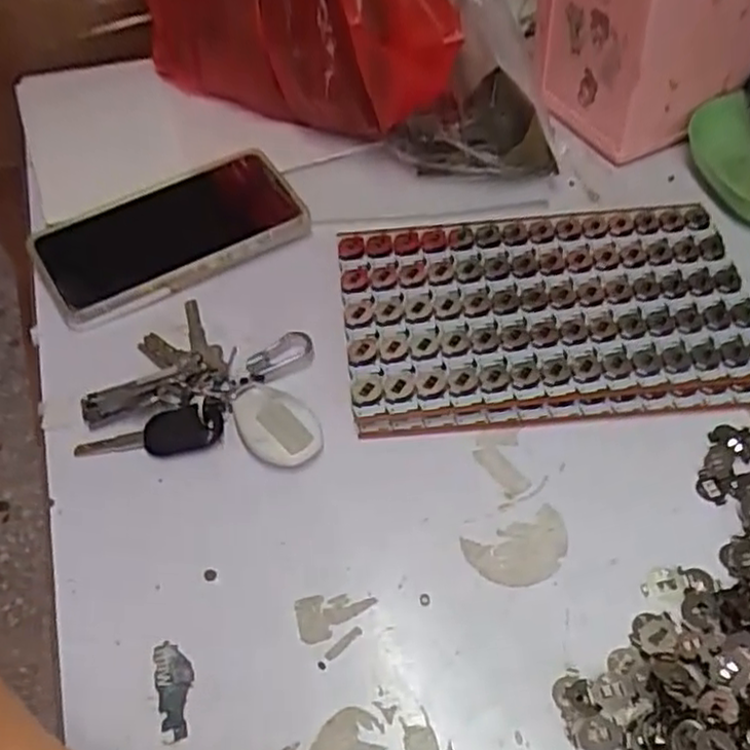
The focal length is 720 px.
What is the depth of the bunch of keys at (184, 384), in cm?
41.6
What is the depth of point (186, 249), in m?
0.468
